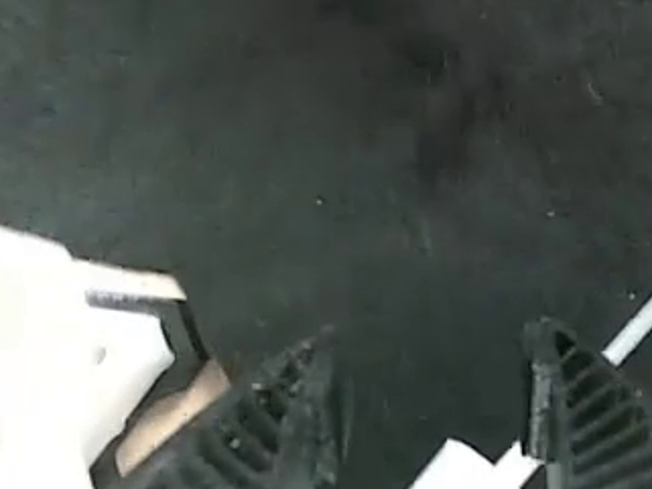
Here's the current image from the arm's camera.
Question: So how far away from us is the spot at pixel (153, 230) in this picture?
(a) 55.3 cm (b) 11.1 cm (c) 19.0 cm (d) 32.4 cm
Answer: c

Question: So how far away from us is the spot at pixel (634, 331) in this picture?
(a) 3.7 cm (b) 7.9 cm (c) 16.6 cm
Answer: c

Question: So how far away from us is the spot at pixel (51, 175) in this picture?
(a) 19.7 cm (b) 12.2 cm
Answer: a

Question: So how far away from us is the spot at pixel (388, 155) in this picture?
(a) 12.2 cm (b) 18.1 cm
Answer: b

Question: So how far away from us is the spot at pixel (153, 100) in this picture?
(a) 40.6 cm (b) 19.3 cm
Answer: b

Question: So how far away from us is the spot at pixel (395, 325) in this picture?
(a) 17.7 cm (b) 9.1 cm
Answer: a

